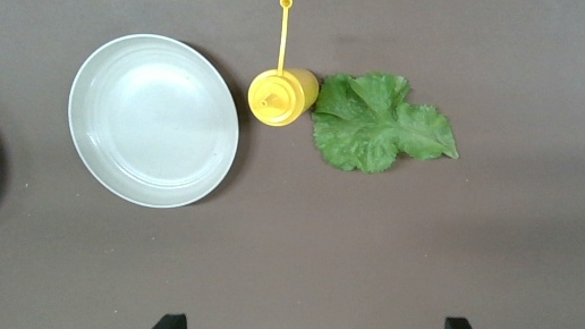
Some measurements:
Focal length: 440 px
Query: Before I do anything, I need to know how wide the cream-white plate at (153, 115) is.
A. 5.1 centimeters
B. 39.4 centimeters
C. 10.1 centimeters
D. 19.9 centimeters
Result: D
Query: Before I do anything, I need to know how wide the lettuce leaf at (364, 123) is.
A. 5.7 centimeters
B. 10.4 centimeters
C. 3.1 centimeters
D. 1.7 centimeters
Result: B
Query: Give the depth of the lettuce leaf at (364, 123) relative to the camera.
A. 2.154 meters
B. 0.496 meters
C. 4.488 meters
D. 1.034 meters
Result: B
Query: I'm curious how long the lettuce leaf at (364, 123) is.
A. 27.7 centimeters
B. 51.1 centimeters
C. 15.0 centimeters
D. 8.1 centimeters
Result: C
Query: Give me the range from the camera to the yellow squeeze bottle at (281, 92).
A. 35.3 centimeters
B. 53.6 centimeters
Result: A
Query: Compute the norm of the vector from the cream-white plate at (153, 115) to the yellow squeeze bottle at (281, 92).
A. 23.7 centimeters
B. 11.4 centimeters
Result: A
